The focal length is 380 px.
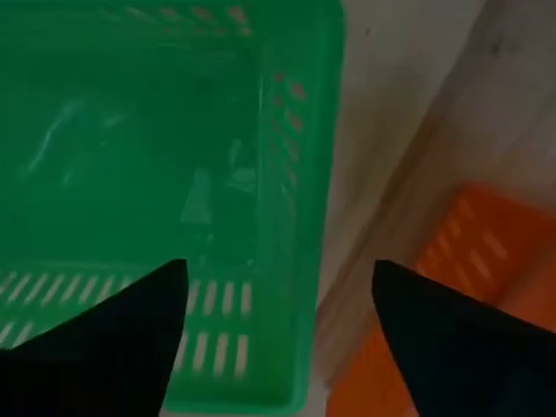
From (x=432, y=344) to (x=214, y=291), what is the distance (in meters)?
0.100

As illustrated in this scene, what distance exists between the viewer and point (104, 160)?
142 millimetres

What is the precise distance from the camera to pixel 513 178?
5.57 inches

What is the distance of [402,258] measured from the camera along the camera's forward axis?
0.508 ft

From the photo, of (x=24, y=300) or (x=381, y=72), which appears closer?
(x=381, y=72)

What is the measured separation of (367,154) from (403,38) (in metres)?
0.038

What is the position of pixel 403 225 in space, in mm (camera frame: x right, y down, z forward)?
(48, 7, 148)

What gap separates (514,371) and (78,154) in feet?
0.485

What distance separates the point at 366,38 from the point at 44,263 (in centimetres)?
16.2

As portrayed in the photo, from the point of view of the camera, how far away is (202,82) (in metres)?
0.123

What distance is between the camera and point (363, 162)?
0.137 m

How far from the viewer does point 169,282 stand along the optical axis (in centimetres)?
8.5

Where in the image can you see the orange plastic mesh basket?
[506, 289]

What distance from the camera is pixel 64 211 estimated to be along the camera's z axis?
151mm

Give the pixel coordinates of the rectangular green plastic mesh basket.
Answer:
(111, 151)

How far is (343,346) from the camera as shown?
172 millimetres

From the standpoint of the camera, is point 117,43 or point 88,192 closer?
point 117,43

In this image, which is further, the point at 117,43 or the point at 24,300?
the point at 24,300

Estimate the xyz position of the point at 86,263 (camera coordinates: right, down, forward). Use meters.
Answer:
(-0.085, 0.024, 0.161)
